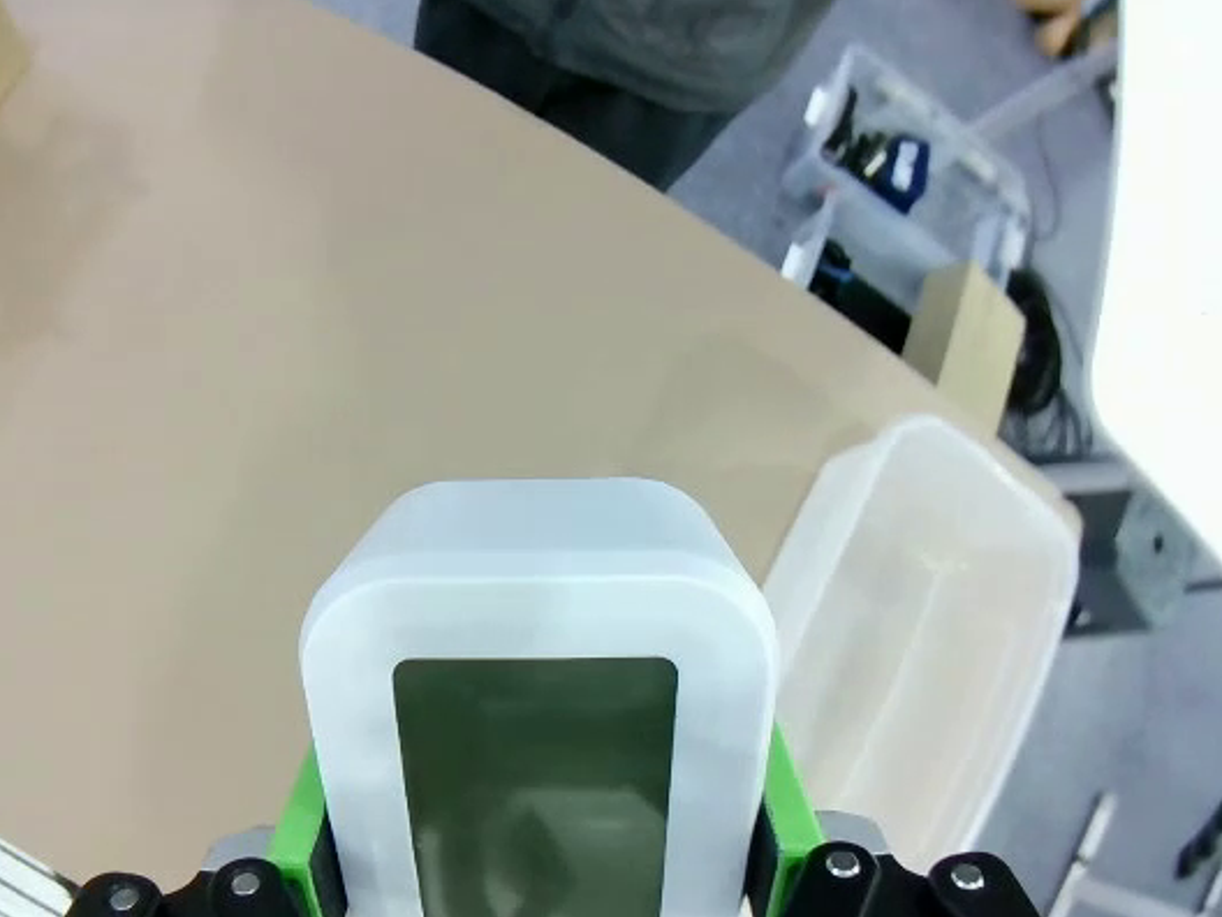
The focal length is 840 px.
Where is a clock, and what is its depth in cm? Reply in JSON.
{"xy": [538, 744], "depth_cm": 10.8}
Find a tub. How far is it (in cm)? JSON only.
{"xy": [940, 614], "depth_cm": 60.4}
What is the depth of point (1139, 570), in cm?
124.2
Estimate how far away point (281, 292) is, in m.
0.496
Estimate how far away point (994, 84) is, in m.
1.829
